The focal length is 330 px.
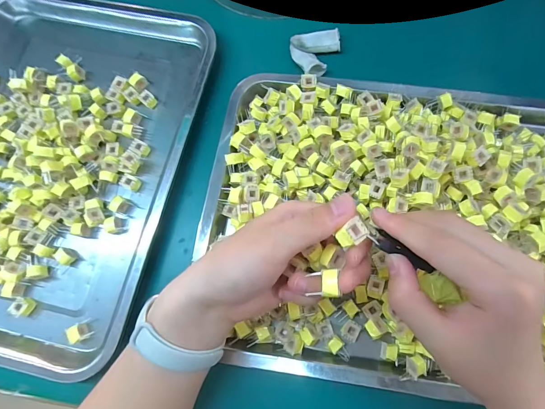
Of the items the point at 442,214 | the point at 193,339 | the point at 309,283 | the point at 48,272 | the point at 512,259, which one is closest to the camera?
the point at 512,259

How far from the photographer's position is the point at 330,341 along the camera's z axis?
0.292m

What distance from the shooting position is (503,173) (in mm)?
271

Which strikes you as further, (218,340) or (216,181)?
(216,181)

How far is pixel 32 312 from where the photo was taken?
0.354 metres

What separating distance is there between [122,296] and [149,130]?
17.8 cm

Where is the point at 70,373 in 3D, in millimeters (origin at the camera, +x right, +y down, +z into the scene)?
(-176, 149, 314)

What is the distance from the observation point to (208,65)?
1.237 feet

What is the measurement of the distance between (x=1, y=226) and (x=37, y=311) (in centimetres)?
9.1

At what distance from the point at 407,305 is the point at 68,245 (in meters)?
0.341

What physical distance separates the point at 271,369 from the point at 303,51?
1.091 ft

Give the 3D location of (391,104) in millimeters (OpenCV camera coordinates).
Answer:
(122, -102, 326)

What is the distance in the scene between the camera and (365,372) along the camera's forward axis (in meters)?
0.278

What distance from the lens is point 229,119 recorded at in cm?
35.9

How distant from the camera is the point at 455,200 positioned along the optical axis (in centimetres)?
29.5

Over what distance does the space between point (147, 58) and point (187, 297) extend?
1.025ft

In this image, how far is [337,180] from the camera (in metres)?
0.319

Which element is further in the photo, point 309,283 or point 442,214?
point 309,283

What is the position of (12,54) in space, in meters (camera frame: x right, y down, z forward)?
(-0.305, -0.177, 0.430)

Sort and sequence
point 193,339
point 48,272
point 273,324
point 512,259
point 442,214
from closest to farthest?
1. point 512,259
2. point 442,214
3. point 193,339
4. point 273,324
5. point 48,272

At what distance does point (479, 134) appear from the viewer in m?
0.298

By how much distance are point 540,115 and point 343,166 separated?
8.72 inches

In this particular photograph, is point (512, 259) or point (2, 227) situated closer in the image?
point (512, 259)
